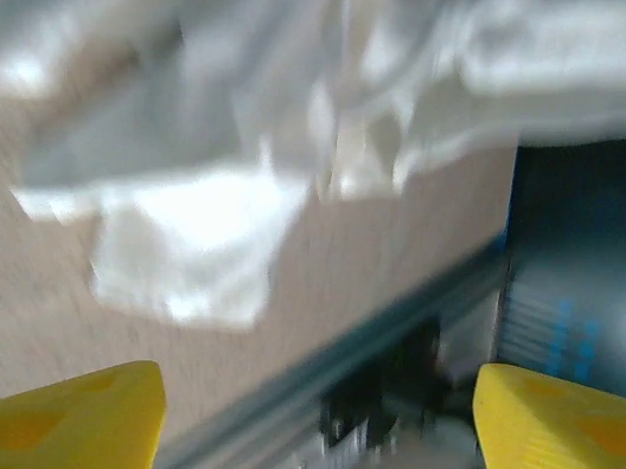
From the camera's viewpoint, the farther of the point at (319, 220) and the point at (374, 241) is the point at (374, 241).
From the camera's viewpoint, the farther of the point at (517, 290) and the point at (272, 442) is the point at (517, 290).
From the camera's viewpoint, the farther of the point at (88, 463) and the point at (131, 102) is the point at (131, 102).
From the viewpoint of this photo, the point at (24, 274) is 8.8 in away.
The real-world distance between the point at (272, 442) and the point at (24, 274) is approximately 10.2 in.
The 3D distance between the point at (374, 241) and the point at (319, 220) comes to 3.3 in.
